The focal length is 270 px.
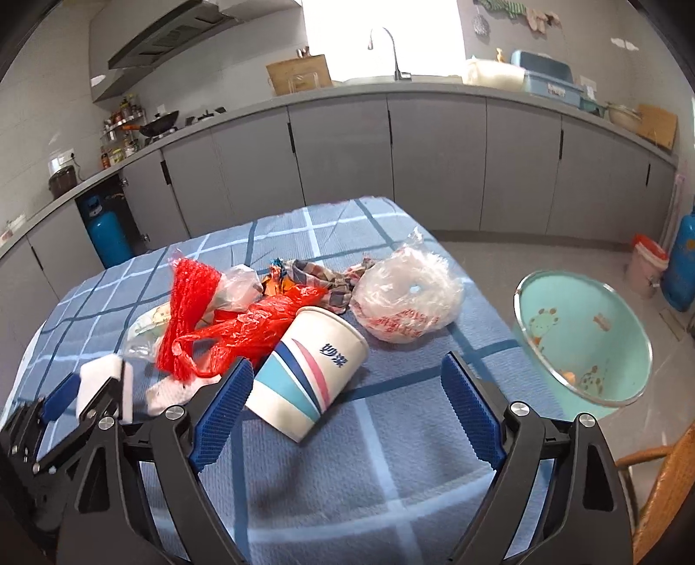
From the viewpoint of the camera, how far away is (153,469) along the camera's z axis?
143 mm

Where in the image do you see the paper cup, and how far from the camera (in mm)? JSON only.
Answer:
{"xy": [309, 365], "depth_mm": 167}

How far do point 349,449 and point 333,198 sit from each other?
46.26 inches

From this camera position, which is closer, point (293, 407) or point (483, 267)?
point (293, 407)

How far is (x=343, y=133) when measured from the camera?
1012mm

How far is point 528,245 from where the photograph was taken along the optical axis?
1.172m

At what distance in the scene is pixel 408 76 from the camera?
1133mm

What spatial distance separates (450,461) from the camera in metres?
0.142

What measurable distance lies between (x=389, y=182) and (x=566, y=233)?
1.019 metres

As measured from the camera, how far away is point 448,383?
0.103m

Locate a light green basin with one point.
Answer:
[582,339]

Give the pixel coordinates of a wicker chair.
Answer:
(665, 491)

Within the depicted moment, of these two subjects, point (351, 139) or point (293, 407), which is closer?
point (293, 407)

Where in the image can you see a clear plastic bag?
(408, 296)

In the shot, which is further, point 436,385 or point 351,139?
point 351,139

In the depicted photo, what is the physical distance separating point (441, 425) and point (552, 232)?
143.6 cm

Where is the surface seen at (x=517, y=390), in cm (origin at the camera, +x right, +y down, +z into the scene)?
(14.0, 8.5, 17.1)

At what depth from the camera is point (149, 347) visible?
20.6 cm

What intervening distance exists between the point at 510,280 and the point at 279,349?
3.695 feet

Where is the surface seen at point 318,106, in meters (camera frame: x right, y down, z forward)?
(-0.109, -0.750, 0.945)

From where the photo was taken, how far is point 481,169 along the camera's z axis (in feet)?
3.274
